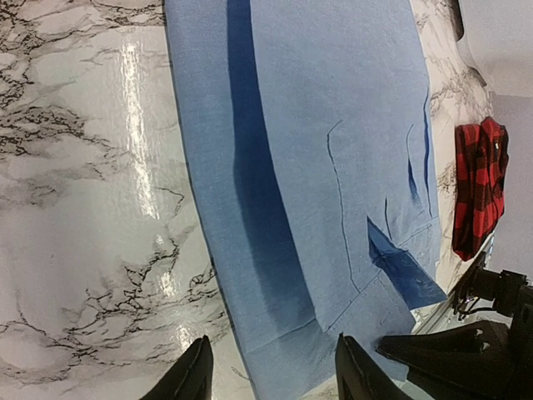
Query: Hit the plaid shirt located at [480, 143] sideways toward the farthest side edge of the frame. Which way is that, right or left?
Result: left
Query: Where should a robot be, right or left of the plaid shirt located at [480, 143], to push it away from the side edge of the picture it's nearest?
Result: right
